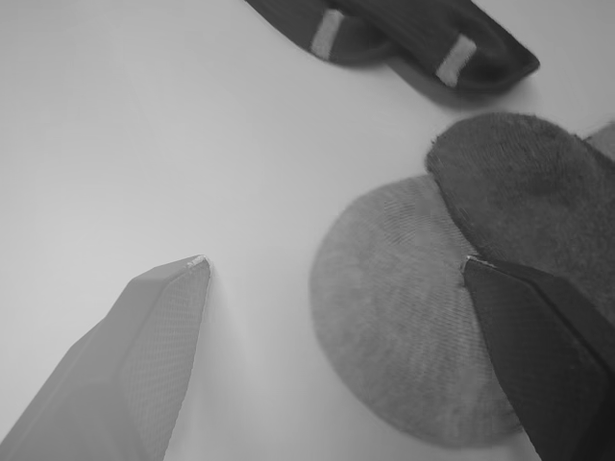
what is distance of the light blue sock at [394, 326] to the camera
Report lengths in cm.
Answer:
9.4 centimetres
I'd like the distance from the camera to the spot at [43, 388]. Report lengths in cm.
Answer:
5.7 centimetres
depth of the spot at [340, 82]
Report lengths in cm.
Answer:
14.8 centimetres
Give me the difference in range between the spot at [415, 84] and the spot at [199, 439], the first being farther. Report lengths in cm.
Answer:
6.9 centimetres
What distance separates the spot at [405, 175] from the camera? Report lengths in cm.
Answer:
12.6 centimetres
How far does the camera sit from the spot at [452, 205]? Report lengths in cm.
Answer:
11.4 centimetres
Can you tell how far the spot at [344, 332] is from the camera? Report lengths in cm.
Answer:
9.6 centimetres
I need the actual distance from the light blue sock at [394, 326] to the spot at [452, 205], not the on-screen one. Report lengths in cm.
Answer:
4.4 centimetres
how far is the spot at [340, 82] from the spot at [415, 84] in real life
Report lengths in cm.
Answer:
3.2 centimetres
